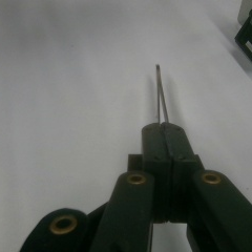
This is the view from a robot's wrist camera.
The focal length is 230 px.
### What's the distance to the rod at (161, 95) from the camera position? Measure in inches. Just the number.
5.9

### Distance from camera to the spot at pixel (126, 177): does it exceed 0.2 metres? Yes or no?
no

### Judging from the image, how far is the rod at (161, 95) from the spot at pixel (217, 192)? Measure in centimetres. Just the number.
9.6

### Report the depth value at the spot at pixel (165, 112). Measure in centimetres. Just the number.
14.0

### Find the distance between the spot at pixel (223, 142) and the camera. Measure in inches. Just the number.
5.0

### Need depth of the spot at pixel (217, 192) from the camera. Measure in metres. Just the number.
0.061

